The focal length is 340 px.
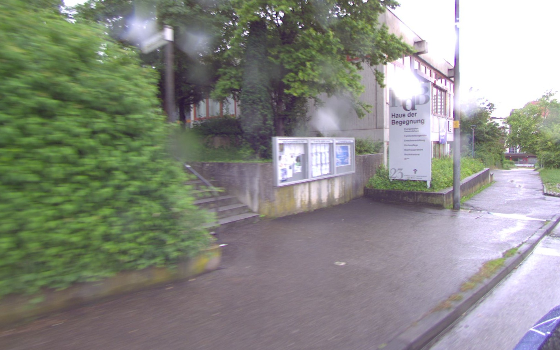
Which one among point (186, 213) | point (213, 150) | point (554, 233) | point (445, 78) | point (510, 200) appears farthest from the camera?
point (445, 78)

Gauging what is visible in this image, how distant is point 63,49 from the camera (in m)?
3.07

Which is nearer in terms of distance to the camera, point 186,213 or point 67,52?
point 67,52

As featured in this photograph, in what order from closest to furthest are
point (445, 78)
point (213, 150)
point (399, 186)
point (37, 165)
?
1. point (37, 165)
2. point (213, 150)
3. point (399, 186)
4. point (445, 78)

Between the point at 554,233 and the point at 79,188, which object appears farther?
the point at 554,233

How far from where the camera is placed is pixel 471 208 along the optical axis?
392 inches

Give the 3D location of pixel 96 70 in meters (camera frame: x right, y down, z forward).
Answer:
(-1.88, -1.03, 3.38)

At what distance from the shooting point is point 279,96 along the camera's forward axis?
33.6ft

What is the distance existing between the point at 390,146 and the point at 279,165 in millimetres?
5378

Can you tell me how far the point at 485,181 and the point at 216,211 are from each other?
15935 millimetres

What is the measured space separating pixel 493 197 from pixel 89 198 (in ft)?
45.5

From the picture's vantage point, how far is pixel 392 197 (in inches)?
437

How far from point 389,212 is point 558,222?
157 inches

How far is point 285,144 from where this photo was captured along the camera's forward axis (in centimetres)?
788

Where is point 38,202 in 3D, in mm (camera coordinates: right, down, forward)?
(-2115, 232, 2911)

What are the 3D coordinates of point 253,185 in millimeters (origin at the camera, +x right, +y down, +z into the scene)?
(-563, 206, 7278)

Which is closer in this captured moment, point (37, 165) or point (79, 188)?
point (37, 165)

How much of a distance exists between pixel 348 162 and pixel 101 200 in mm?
8228

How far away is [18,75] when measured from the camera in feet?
9.62

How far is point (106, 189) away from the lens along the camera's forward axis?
10.4 ft

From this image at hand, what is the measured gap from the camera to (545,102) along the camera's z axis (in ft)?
205

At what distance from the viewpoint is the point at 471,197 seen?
1266cm

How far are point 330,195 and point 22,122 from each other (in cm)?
775
